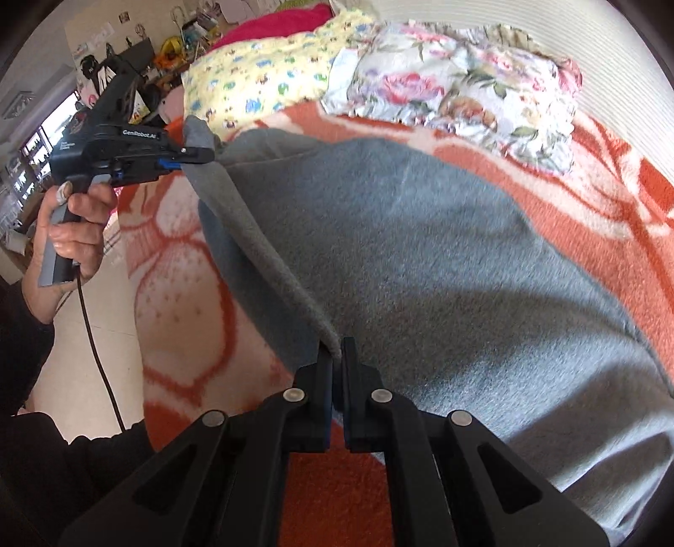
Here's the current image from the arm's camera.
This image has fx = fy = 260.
Q: The spot at pixel (375,344) closer than 60 mm to the lens? Reply YES or NO.
A: NO
Q: The spot at pixel (290,447) is how far from the spot at pixel (375,344)? (in mm)
A: 82 mm
Q: Estimate the distance from the camera to the spot at pixel (366,434). (in mm)
A: 66 mm or so.
Q: I need to know which is nearer the camera, the spot at pixel (440,272) or the spot at pixel (275,376).
A: I'd say the spot at pixel (440,272).
Q: the spot at pixel (290,447) or the spot at pixel (430,356) nearer to camera
A: The spot at pixel (290,447), it seems.
Q: What depth would a depth sensor at the camera report for the spot at pixel (145,374)? (in mm)
A: The camera is 194 mm from the spot at pixel (145,374).
Q: Not the pixel distance, the real one: how far is the spot at pixel (275,376) from the spot at pixel (366,434)? (in mm)
A: Looks like 138 mm.
Q: I need the actual distance from the spot at pixel (430,356) to the spot at pixel (440,272), not the on-screen one. (in mm)
A: They're about 56 mm apart.
